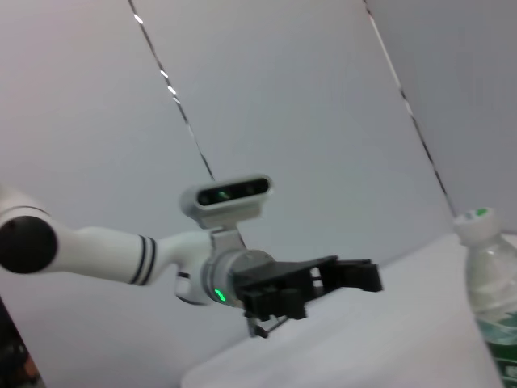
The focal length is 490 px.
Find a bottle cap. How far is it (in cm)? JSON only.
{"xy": [478, 225], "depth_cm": 39.7}
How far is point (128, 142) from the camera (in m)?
0.848
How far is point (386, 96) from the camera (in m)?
0.933
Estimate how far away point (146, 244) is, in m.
0.560
